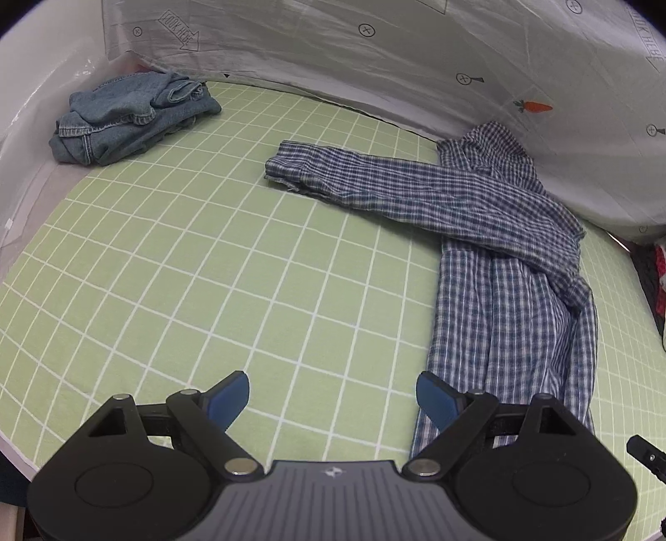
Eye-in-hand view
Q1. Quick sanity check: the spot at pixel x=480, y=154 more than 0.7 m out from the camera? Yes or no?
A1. No.

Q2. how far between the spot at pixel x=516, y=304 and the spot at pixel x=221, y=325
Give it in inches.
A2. It comes to 11 in.

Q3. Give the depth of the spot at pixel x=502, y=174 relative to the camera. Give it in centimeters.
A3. It's about 46 cm away.

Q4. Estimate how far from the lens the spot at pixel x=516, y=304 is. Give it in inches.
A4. I'd say 10 in.

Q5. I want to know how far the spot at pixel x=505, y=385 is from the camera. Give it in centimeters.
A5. Approximately 23 cm.

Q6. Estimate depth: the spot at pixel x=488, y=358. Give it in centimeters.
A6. Looks like 26 cm.

